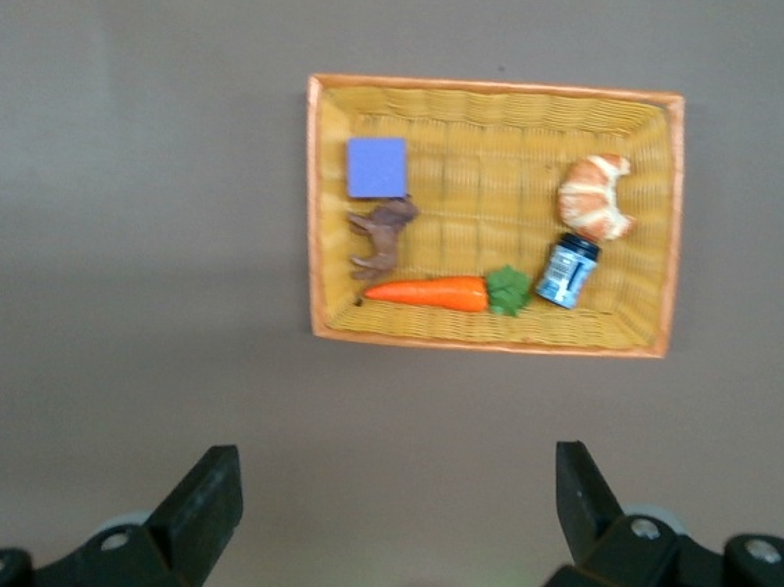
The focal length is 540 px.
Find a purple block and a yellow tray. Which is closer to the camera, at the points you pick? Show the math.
Purple block: at (375, 160), depth ≈ 55.9 cm
Yellow tray: at (493, 146), depth ≈ 62.0 cm
Compare the depths: 55.9 < 62.0
Closer to the camera: purple block
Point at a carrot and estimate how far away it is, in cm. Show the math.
Location: (462, 292)
Edge pixels: (365, 294), (486, 294)
Size in the image = 486 - 365 = 121 px
Physical size ≈ 14.0 cm
Depth = focal length · physical size / size in the image = 540 · 14.0 / 121 = 62.5 cm
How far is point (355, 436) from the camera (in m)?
0.671
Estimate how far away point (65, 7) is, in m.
0.614
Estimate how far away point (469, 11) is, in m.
0.608
